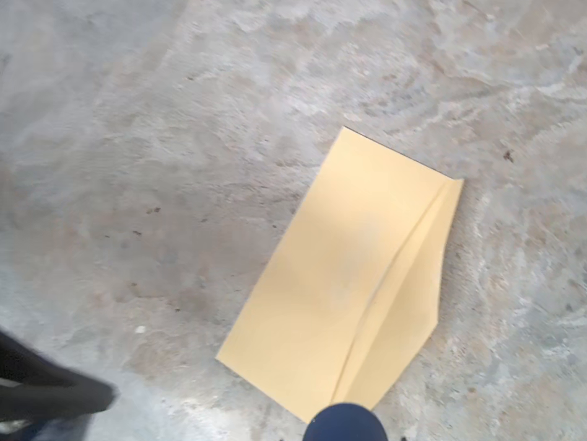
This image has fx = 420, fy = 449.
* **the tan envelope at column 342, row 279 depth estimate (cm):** 34.6
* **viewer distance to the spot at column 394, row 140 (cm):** 36.6
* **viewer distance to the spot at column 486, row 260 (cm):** 31.5
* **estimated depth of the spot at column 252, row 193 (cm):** 39.4
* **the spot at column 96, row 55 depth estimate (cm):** 49.5
